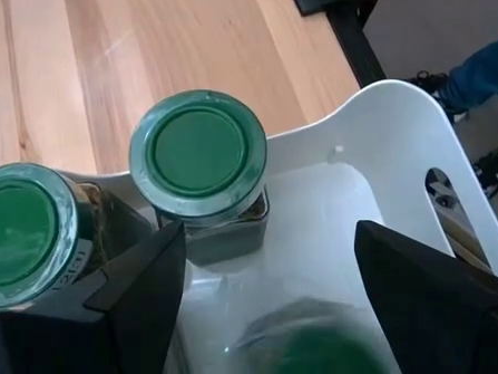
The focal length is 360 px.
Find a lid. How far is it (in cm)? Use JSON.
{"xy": [198, 143], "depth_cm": 11.7}
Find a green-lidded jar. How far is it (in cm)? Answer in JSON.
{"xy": [37, 227], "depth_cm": 11.4}
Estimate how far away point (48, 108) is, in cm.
24.7
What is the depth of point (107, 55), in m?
0.259
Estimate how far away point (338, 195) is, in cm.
22.1
